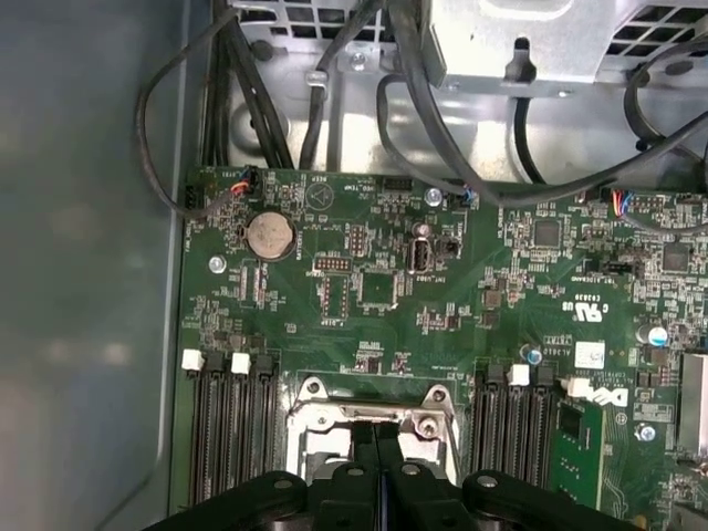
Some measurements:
[request] The spot at pixel <519, 174> to the cpu cover at <321, 418>, how far?
[reply] Approximately 145 millimeters.
[request] Estimate, in the real 3D scene, the distance from the spot at pixel <454, 311> to the spot at pixel <47, 268>.
[reply] That's roughly 151 millimeters.
[request] Quick one: depth of the cpu cover at <321, 418>?
[reply] 190 millimeters.
[request] depth of the spot at pixel <662, 44>
[reply] The spot at pixel <662, 44> sits about 188 millimeters away.
